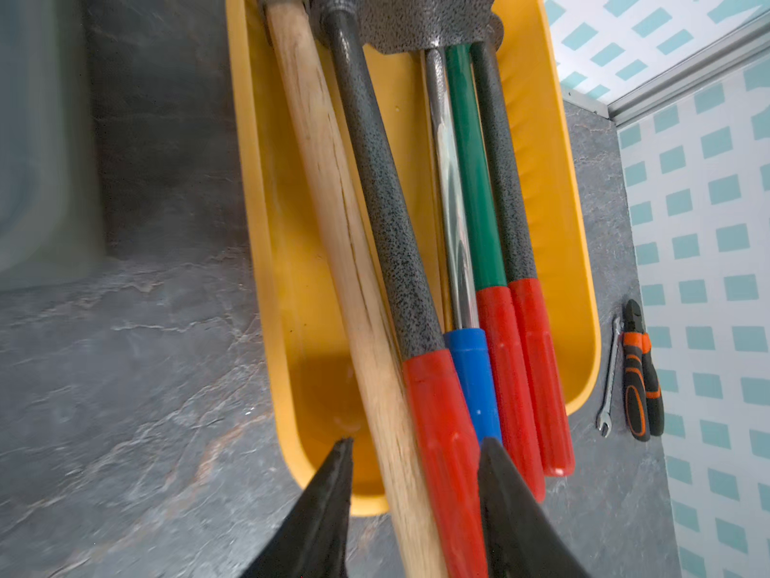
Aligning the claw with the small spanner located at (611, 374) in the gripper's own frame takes 0.24 m right and 0.18 m down.
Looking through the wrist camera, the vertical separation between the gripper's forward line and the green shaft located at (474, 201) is 0.03 m up.
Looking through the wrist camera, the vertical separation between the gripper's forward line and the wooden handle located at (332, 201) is 0.05 m up.
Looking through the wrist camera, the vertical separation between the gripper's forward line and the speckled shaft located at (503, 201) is 0.03 m up.
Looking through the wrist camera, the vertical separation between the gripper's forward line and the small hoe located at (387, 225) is 0.03 m up.
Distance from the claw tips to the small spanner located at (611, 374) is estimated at 0.39 m.
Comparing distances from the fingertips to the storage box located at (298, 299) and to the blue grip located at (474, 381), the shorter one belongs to the blue grip.
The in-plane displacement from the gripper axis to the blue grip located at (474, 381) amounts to 0.03 m right and 0.04 m down.
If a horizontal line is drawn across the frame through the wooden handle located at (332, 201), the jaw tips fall below it.
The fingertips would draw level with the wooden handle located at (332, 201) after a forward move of 0.11 m.
